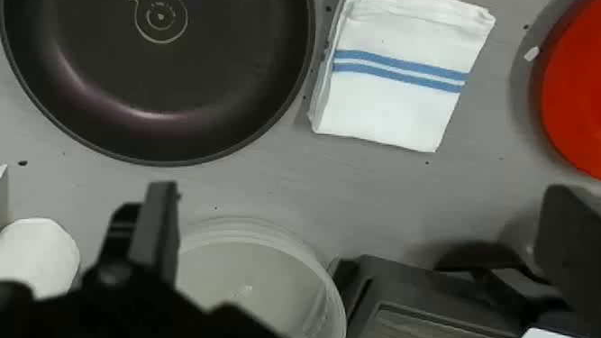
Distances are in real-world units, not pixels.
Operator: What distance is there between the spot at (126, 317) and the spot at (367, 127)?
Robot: I get 63.6cm.
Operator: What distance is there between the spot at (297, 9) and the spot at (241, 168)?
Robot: I get 22.2cm.
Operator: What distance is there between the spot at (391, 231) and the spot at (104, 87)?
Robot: I get 38.2cm.
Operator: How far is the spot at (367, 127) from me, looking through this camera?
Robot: About 72.8cm from the camera.
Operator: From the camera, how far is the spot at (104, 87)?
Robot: The depth is 70.2cm.
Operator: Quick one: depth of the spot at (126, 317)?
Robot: 10.3cm from the camera.
